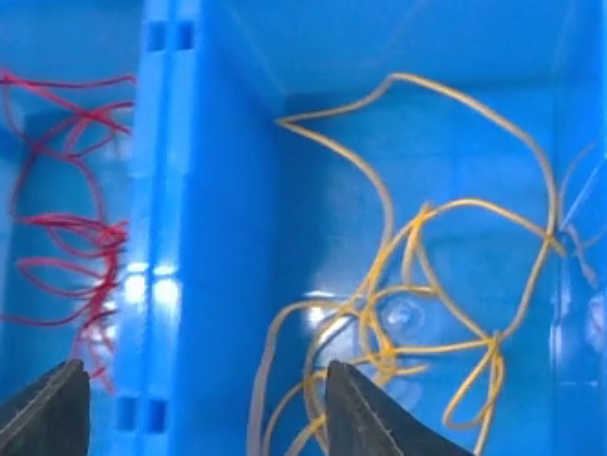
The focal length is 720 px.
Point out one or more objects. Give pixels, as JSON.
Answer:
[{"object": "red cables", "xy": [53, 211]}]

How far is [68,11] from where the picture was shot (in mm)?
294

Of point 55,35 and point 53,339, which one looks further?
point 53,339

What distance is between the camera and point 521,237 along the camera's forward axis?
325 millimetres

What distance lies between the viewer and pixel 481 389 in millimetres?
315

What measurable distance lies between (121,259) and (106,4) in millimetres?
132

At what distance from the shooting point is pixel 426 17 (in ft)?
0.945

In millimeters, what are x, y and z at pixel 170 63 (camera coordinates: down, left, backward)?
(-59, 48, -261)

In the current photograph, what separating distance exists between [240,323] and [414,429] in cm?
19.5

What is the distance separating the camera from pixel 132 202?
0.250 metres

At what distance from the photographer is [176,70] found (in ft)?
0.851

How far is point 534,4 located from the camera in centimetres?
27.3

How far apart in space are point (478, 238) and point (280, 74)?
0.115m

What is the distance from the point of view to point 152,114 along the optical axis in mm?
256

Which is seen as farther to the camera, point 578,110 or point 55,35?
point 55,35

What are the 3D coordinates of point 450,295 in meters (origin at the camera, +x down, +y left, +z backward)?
(0.030, -0.065, -0.326)

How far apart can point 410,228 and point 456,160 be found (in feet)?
0.121

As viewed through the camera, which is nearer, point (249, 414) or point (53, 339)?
point (249, 414)
